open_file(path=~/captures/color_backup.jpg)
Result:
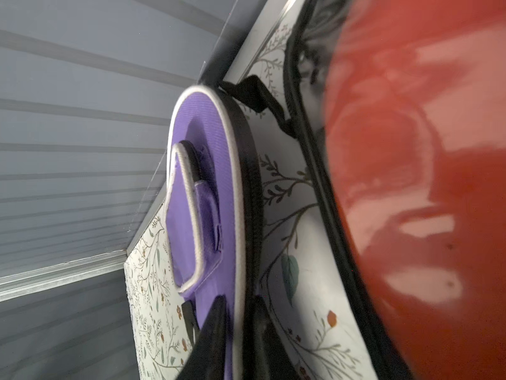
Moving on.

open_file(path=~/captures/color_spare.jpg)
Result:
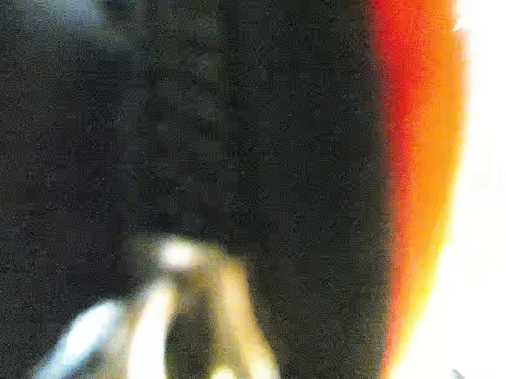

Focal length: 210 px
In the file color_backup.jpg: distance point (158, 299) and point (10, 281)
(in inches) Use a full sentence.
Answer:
In the real scene, point (158, 299) and point (10, 281) are separated by 18.2 in, point to point.
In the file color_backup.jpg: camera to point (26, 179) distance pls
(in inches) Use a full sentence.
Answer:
Looking through the camera, point (26, 179) is about 8.5 in away.
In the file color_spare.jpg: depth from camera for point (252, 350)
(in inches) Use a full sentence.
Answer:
The distance between the lens and point (252, 350) is 2.6 in.
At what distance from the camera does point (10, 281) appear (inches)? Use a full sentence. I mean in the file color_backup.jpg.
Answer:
The depth at point (10, 281) is 19.6 in.
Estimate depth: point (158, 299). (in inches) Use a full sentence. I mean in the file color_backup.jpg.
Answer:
The distance from the camera to point (158, 299) comes out to 14.2 in.
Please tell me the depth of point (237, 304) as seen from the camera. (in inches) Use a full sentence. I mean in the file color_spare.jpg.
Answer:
The distance from the camera to point (237, 304) is 2.6 in.
